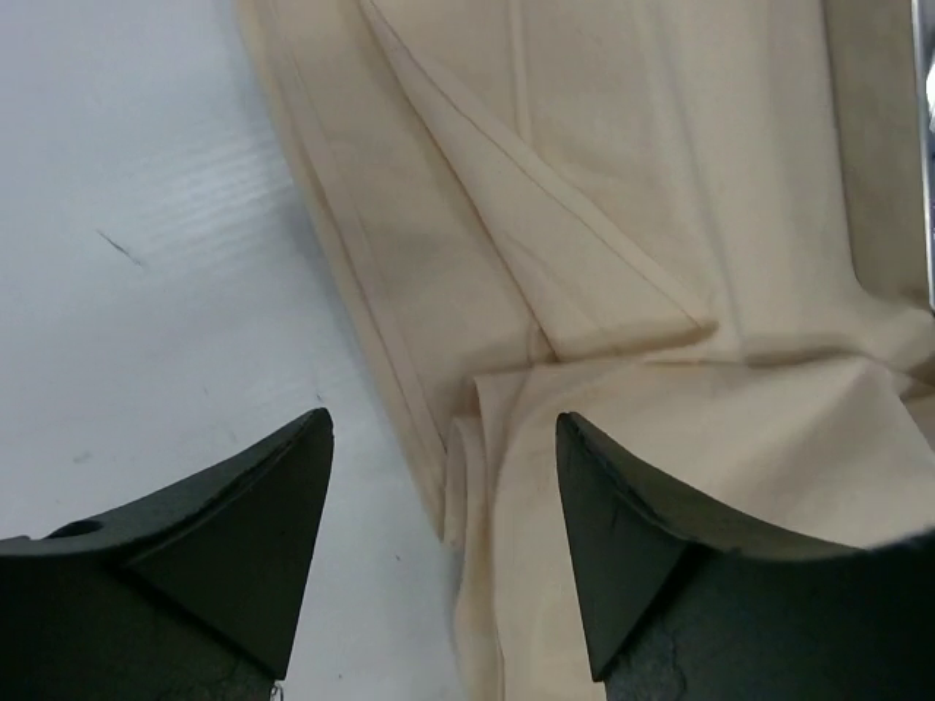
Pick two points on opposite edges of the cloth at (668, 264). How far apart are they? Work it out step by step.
Actual span ≈ 22.6 cm
Edge pixels: (371, 366), (841, 206)
Apparent span = √((841 - 371)² + (366 - 206)²) = 496 px
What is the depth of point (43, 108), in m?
0.190
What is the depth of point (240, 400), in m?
0.235
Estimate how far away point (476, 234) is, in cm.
23.2
